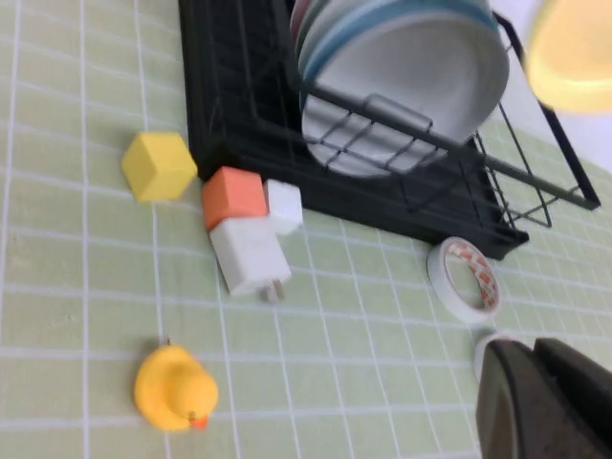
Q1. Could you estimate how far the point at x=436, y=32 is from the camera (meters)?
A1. 0.476 meters

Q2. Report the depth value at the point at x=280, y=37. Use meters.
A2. 0.405 meters

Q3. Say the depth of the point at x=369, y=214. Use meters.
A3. 0.556 meters

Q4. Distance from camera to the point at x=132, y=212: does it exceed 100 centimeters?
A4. no

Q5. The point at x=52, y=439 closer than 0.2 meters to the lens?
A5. no

